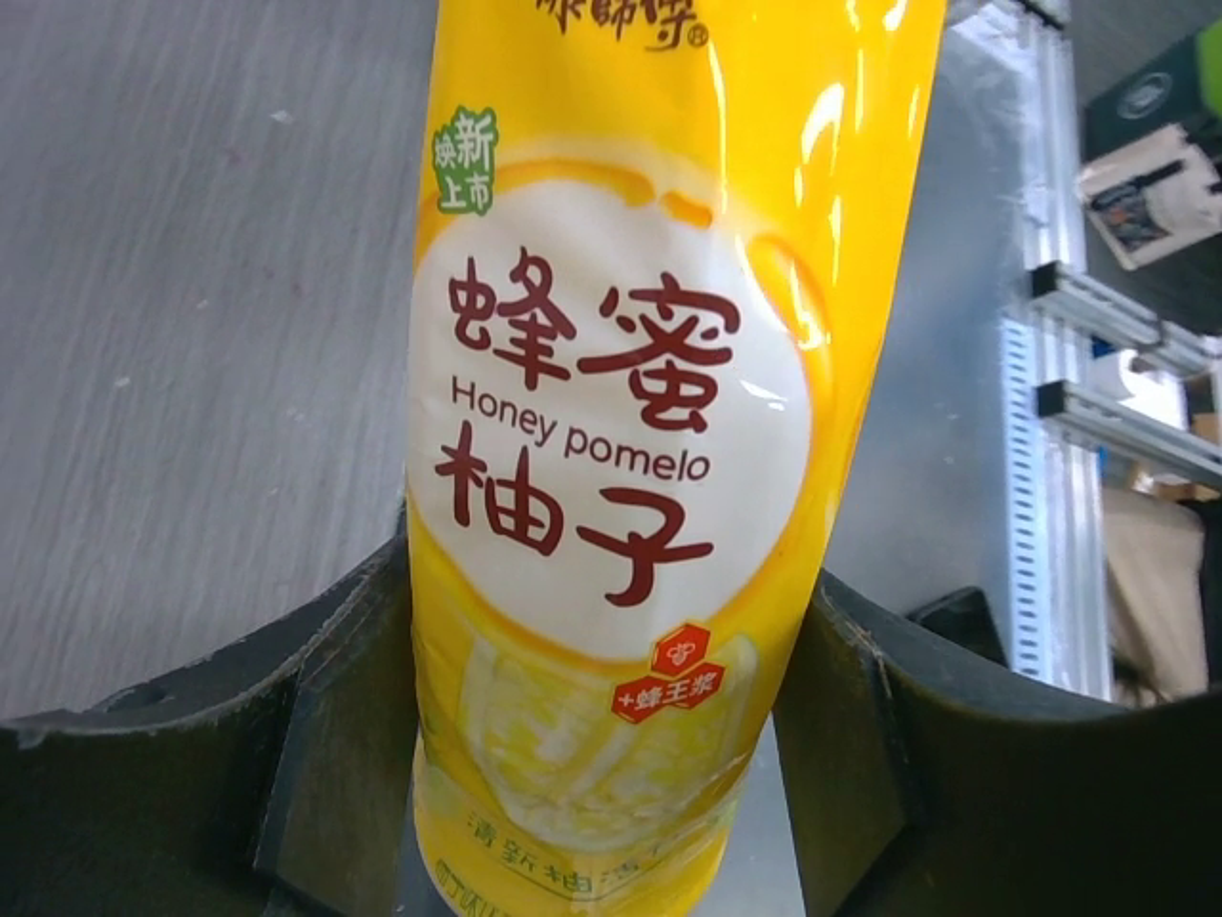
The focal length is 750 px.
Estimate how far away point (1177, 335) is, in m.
0.727
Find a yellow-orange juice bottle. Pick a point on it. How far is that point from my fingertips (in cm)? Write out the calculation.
Where the fingertips would meet: pixel (595, 554), depth ≈ 14.9 cm
Yellow-orange juice bottle: pixel (669, 182), depth ≈ 7.5 cm
Ahead = object depth - fingertip depth = 7.5 - 14.9 = -7.4 cm
Right of the fingertips ≈ 0.9 cm
Down from the fingertips ≈ -4.6 cm
Straight-line distance = √(ahead² + right² + down²) = √((-7.4)² + 0.9² + (-4.6)²) = 8.8 cm
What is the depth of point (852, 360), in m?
0.088
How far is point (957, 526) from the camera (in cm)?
56.0
